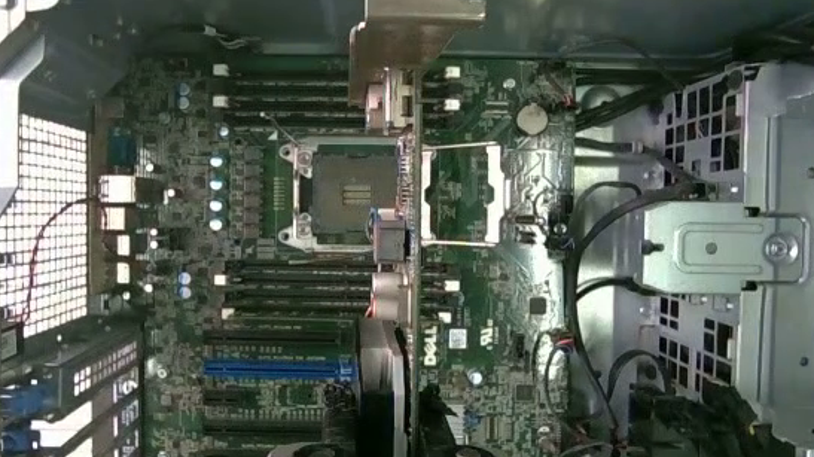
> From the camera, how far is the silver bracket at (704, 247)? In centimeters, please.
30.6 cm
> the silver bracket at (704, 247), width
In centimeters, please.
4.8 cm
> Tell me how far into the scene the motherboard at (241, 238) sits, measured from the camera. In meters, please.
0.389 m
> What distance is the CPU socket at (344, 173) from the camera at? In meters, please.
0.385 m
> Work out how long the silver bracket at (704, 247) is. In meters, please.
0.086 m
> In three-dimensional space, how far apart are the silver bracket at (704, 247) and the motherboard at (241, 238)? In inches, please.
10.7 in
